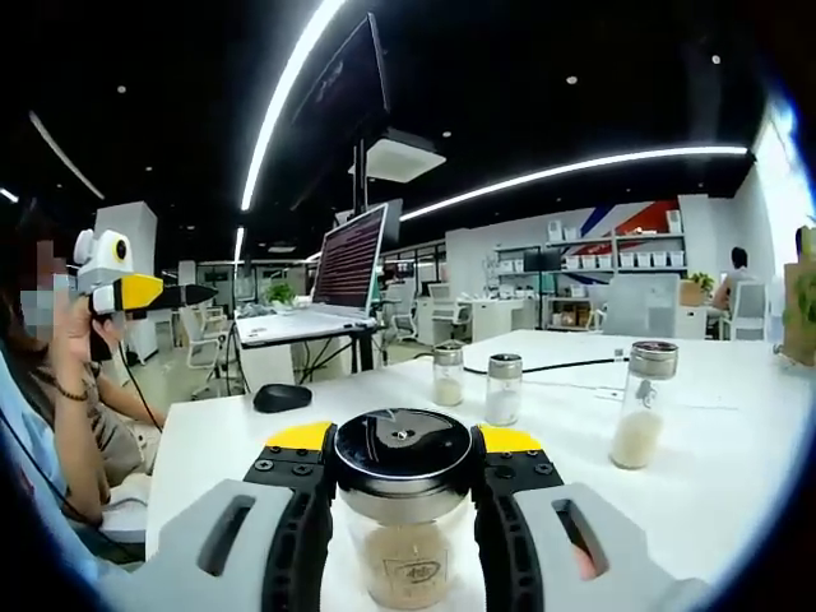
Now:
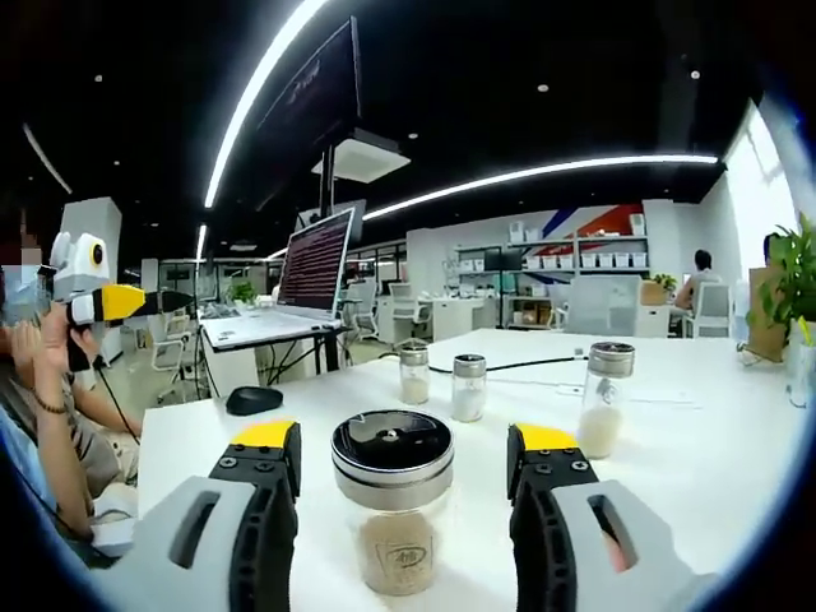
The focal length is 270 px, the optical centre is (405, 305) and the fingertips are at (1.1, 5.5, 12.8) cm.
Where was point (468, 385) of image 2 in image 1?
[503, 387]
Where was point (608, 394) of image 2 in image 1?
[649, 398]
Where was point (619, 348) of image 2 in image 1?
[661, 347]
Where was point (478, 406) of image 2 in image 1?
[513, 409]
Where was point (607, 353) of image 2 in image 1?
[650, 352]
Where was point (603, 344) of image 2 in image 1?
[645, 343]
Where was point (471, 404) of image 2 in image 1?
[505, 407]
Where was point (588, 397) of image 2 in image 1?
[627, 400]
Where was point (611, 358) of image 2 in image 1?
[654, 358]
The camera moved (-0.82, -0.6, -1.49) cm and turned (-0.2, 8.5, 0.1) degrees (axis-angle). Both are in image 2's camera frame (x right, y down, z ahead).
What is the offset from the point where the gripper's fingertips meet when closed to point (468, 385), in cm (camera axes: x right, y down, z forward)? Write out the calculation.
Same point in image 1: (503, 387)
Lens distortion: small
With the camera's turn undone = (503, 387) rotated by (0.2, -8.5, -0.1) degrees = (460, 383)
Disparity in x = 460 − 468 = -8 px, too small to triangulate
Estimated depth ≈ 33.8 cm
Right of the camera ≈ 8.3 cm
Down from the camera ≈ 10.6 cm
Offset = (right, down, depth) − fingertips = (8.3, 10.6, 33.8) − (1.1, 5.5, 12.8) = (7.2, 5.1, 21.0) cm
Is that point where the fingertips would close? no
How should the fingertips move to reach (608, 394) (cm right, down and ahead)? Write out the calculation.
Same point in image 1: (649, 398)
Lens distortion: too large to triangulate
Estimated depth ≈ 20.0 cm
Right of the camera ≈ 20.1 cm
Down from the camera ≈ 8.9 cm
Offset = (right, down, depth) − fingertips = (20.1, 8.9, 20.0) − (1.1, 5.5, 12.8) = (19.0, 3.4, 7.2) cm
Is that point where the fingertips would close? no
